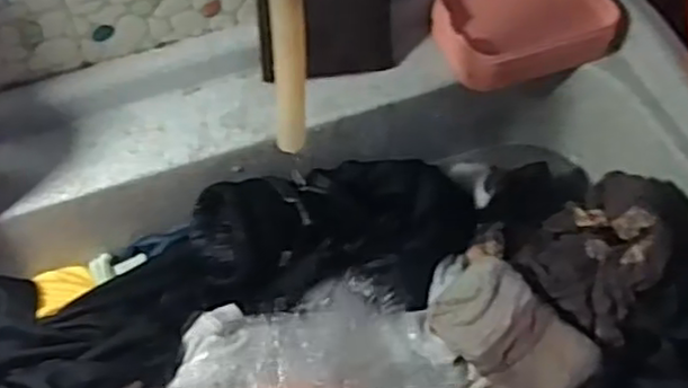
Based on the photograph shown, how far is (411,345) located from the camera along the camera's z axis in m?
0.550

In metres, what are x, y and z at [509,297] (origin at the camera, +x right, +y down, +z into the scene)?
(0.110, 0.069, 0.524)

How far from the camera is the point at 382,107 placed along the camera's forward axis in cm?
59.0

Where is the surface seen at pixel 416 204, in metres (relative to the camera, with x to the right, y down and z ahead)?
(0.054, 0.009, 0.593)

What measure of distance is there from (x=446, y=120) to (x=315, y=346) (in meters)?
0.213

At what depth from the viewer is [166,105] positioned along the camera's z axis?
1.899ft

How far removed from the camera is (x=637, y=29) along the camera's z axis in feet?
1.978

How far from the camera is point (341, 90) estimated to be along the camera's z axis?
58.9 cm

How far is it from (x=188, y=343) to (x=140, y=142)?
0.153 m

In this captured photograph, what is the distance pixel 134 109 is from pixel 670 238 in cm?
38.5

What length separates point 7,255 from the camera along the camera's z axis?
53.9cm

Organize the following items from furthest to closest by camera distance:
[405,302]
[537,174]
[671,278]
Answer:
1. [537,174]
2. [405,302]
3. [671,278]

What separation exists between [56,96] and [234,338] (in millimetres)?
223

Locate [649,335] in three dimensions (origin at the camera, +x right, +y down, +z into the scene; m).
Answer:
(0.200, 0.094, 0.526)

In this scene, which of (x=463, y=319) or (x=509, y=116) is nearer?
(x=463, y=319)

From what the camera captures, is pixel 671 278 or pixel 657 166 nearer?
pixel 671 278

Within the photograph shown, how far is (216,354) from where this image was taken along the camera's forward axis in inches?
21.35

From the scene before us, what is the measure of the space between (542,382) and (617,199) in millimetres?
138

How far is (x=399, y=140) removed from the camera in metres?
0.638

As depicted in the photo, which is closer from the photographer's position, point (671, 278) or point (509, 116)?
point (671, 278)

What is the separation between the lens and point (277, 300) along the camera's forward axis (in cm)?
55.4

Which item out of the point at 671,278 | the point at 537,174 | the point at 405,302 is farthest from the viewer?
the point at 537,174

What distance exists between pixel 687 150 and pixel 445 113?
172 mm
